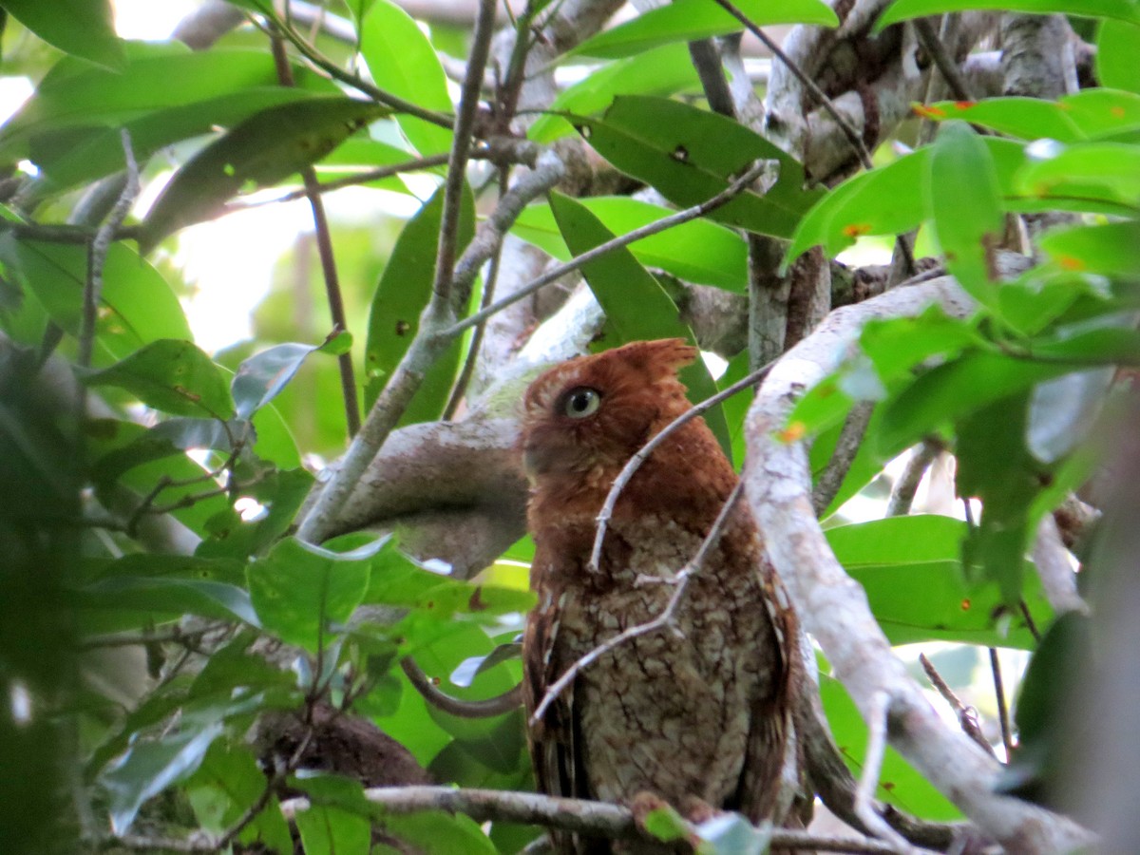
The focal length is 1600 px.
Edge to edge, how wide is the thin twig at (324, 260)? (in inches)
0.2 in
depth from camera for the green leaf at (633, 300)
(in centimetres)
Depth: 60.3 cm.
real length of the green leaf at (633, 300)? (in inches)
It comes to about 4.6 in.
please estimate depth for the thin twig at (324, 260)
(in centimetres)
The camera is 65.2 cm from the thin twig at (324, 260).
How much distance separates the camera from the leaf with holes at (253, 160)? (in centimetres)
About 58.5 cm.
